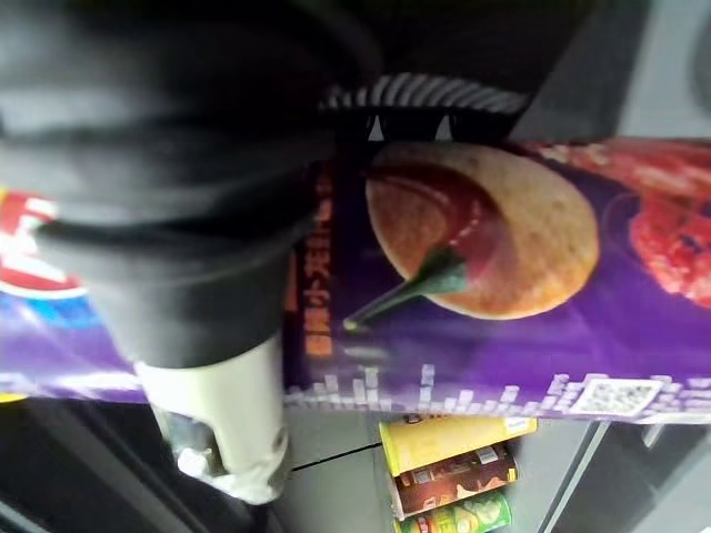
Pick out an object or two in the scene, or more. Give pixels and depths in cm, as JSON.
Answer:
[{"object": "purple can", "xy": [500, 254], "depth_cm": 7.3}]

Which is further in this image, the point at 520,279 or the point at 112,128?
the point at 520,279

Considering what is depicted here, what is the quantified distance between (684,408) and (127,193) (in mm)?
119

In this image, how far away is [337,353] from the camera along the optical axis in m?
0.076

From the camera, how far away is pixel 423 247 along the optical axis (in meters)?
0.074

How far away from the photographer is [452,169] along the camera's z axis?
77 millimetres

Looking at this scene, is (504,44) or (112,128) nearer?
(112,128)

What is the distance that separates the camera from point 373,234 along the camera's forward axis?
0.075 m

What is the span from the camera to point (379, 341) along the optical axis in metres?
0.075

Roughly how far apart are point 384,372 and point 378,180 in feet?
0.143

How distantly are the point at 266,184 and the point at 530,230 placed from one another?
0.185 feet

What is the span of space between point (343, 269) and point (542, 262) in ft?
0.140

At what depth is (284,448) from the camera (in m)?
0.080

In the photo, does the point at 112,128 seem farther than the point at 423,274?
No

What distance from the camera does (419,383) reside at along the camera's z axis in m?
0.078

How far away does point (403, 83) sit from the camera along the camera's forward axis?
0.071 metres

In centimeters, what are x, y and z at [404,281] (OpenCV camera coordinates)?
(1.3, 0.0, 7.3)

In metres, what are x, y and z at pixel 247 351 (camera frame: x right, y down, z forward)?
(-0.018, 0.013, 0.063)
